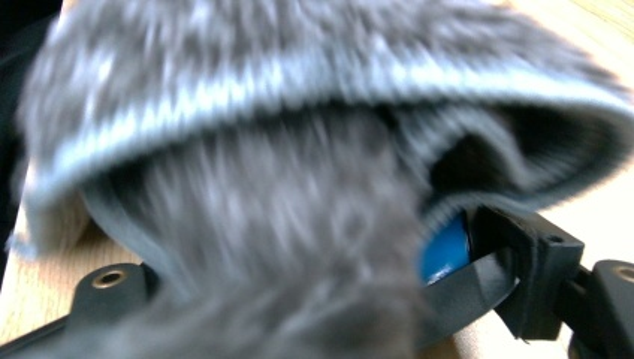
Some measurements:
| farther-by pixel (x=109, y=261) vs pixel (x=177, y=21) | 4 cm. |
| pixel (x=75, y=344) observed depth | 5 cm. |
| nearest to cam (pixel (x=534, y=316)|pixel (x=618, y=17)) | Pixel (x=534, y=316). |
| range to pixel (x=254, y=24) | 6 cm. |
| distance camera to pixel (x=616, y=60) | 14 cm. |
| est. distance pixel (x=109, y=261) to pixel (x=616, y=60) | 22 cm. |
